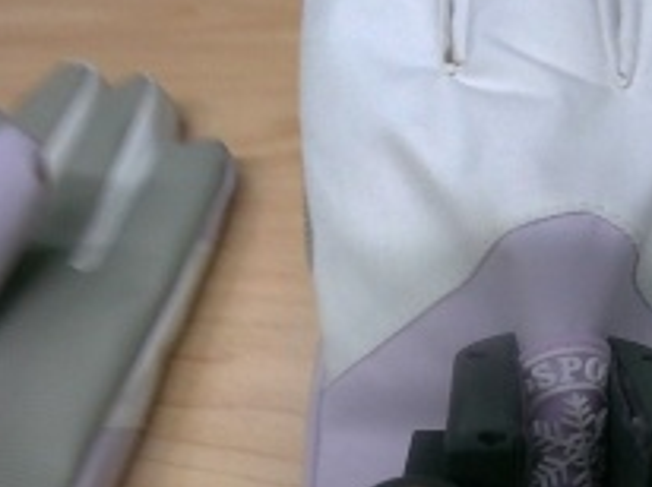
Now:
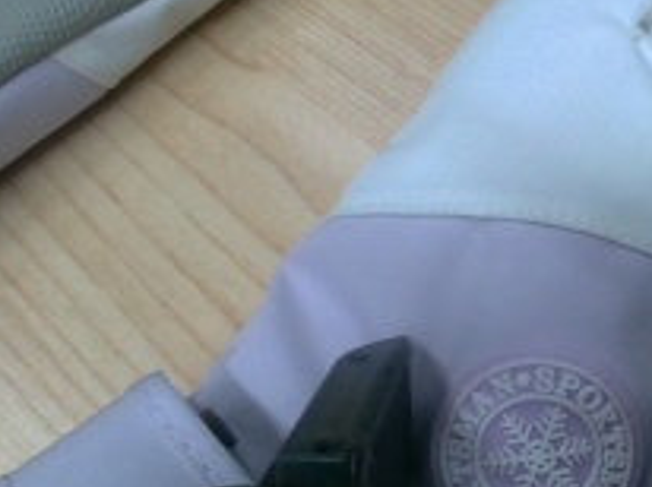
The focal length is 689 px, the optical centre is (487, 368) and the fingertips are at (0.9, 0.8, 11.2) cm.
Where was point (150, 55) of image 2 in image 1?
[155, 389]
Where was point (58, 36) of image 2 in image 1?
[101, 410]
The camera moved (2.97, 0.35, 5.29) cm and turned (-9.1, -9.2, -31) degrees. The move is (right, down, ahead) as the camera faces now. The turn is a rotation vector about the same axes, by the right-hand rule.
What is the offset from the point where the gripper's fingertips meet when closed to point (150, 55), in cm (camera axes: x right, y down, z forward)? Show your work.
Same point in image 1: (155, 389)
Lens distortion: small
With the camera's turn undone = (155, 389) rotated by (9.1, 9.2, 31) degrees = (334, 146)
Shift in x = 334 - 150 = 184 px
Pixels from centre = 334 - 487 = -153 px
Depth = (focal length × move right - pixels from centre × move ahead) / shift = (689 × 2.97 - (-153) × 5.29) / 184 = (2046.33 - (-809.37)) / 184 = 2855.7 / 184 = 15.5 cm
Right of the camera = (x - centre x) × depth / focal length = (150 - 487) × 15.5 / 689 = -7.6 cm
Down from the camera = (y - centre y) × depth / focal length = (55 - 368) × 15.5 / 689 = -7.0 cm
Offset = (right, down, depth) - fingertips = (-7.6, -7.0, 15.5) - (0.9, 0.8, 11.2) = (-8.5, -7.8, 4.3) cm
Is that point where the fingertips would close? no
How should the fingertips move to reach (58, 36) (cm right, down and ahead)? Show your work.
Same point in image 1: (101, 410)
Lens distortion: small
With the camera's turn undone = (101, 410) rotated by (9.1, 9.2, 31) degrees = (283, 139)
Shift in x = 283 - 58 = 225 px
Pixels from centre = 283 - 487 = -204 px
Depth = (focal length × move right - pixels from centre × move ahead) / shift = (689 × 2.97 - (-204) × 5.29) / 225 = (2046.33 - (-1079.16)) / 225 = 3125.49 / 225 = 13.9 cm
Right of the camera ≈ -8.8 cm
Down from the camera ≈ -6.8 cm
Offset = (right, down, depth) - fingertips = (-8.8, -6.8, 13.9) - (0.9, 0.8, 11.2) = (-9.7, -7.6, 2.7) cm
Is that point where the fingertips would close? no
